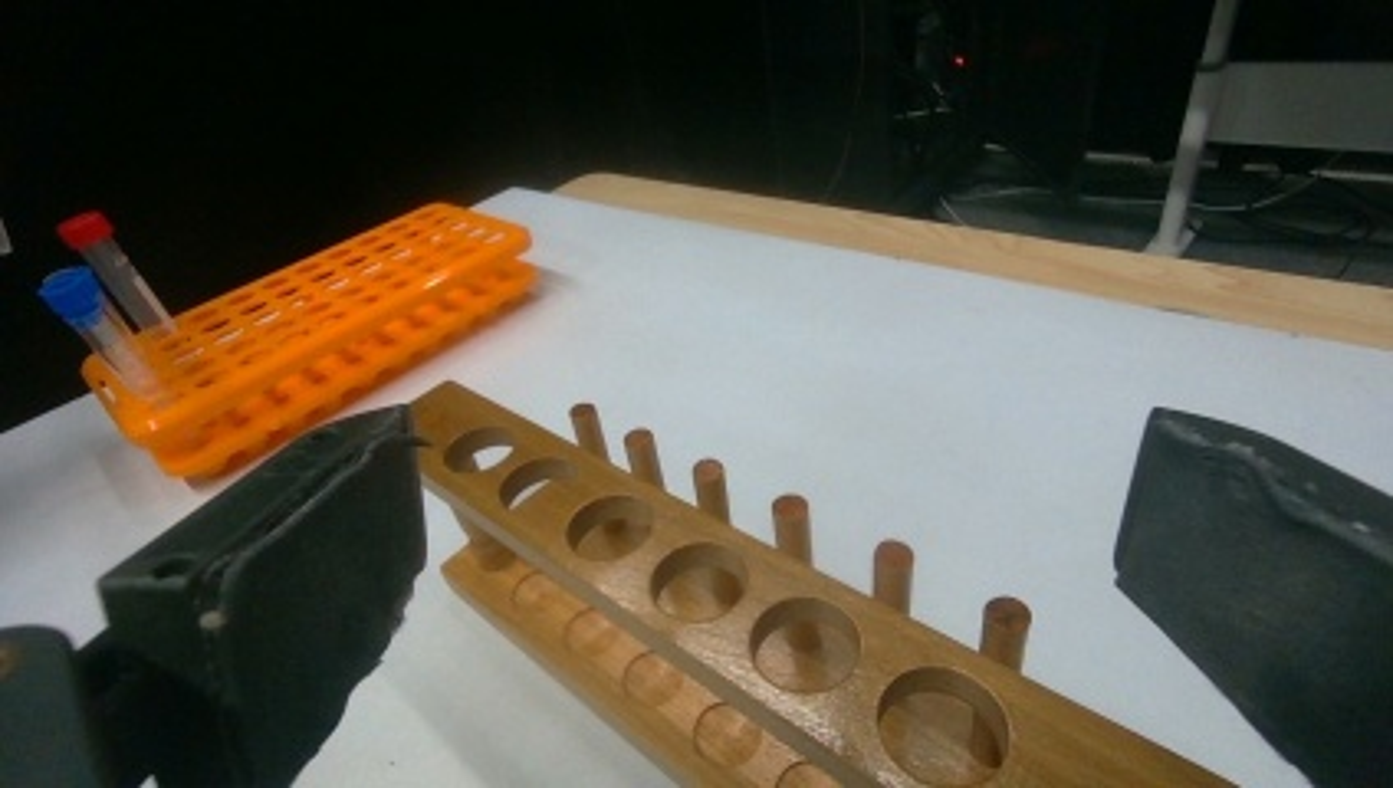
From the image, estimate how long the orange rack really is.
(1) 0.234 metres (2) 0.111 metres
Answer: (1) 0.234 metres
